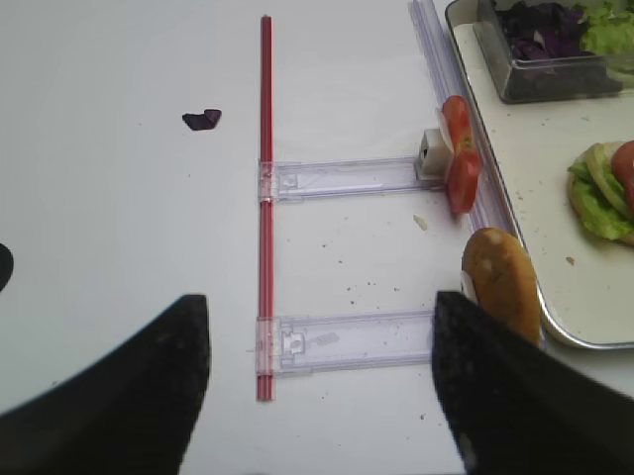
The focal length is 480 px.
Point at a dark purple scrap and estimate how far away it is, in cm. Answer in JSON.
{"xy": [205, 121], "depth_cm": 45.0}
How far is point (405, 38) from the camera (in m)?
0.51
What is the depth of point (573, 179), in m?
0.39
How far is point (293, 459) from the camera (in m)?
0.29
